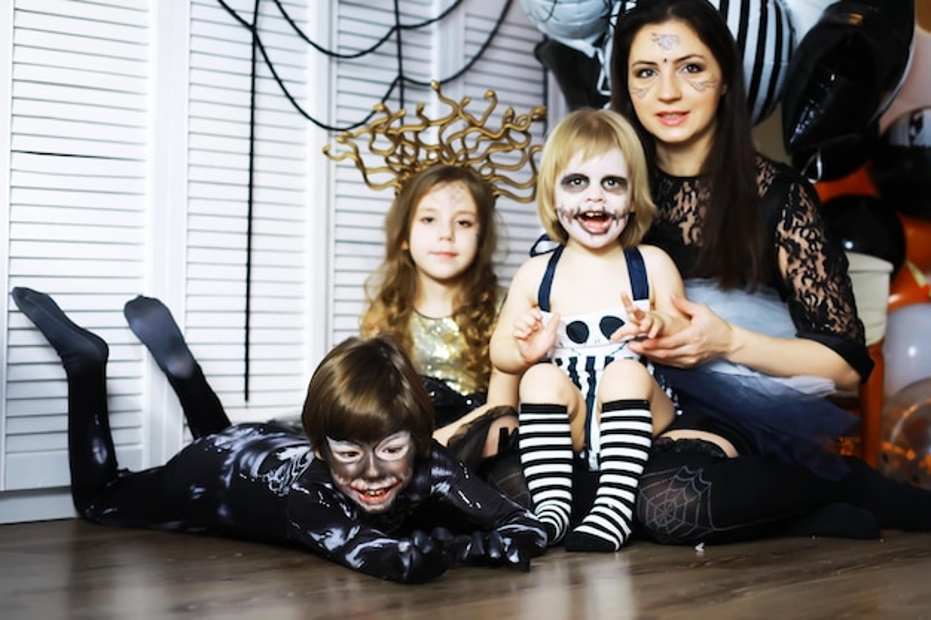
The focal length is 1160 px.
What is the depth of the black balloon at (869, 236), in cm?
290.4
